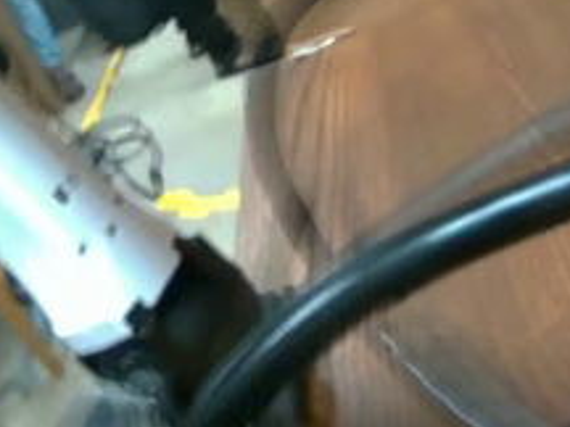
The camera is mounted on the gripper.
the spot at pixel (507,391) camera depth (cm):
51.1
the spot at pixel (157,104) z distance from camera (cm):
333.0
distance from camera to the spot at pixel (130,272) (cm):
40.3
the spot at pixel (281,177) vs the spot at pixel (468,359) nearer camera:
spot at pixel (468,359)
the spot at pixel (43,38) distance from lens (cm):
383.5
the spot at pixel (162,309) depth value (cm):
41.0
